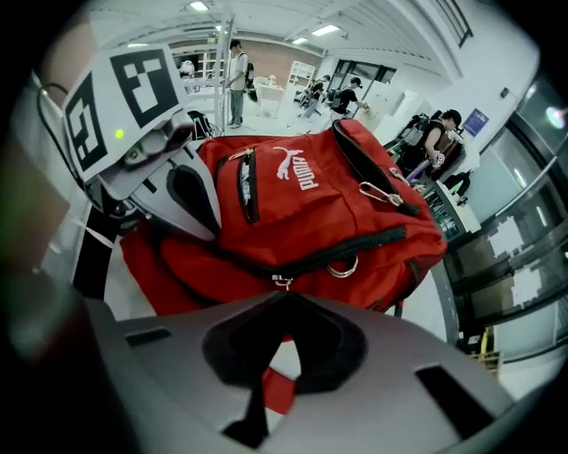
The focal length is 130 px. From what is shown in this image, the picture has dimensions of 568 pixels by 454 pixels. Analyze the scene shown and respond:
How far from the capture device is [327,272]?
12.1 cm

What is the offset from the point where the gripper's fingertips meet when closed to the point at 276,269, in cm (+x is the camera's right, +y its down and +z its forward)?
(-0.4, -1.3, 1.2)

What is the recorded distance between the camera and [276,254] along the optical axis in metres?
0.13

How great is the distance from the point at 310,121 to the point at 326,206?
402.0 cm

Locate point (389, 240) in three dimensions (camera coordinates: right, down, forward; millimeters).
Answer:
(87, 13, 100)

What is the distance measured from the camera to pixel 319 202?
0.13 m

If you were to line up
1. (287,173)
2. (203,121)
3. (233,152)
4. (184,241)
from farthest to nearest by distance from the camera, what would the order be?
(203,121), (233,152), (287,173), (184,241)

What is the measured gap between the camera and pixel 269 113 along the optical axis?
2.87 m

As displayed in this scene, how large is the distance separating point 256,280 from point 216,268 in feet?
0.15

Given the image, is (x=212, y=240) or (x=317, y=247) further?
(x=212, y=240)

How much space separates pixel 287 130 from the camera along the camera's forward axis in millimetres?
2646

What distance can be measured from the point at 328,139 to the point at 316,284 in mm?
215

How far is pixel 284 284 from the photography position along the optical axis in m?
0.12

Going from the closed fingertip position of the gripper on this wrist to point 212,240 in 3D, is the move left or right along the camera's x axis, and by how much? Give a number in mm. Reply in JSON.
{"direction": "left", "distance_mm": 80}

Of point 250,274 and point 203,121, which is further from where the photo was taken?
point 203,121

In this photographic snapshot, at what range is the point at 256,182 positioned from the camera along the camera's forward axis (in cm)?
15.4

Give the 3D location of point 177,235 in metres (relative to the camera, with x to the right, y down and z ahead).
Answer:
(-0.124, 0.011, 0.124)

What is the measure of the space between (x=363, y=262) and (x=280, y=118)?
3901 mm

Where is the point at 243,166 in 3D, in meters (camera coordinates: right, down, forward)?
(-0.059, -0.078, 0.162)

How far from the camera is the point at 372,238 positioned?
0.10 metres

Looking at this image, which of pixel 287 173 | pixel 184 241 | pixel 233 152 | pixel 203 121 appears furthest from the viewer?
pixel 203 121

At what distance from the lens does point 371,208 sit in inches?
4.22

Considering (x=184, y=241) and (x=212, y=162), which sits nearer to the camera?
(x=184, y=241)

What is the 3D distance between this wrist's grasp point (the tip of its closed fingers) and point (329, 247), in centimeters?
5.4

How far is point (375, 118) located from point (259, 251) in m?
3.30

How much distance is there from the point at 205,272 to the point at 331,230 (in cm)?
13.1
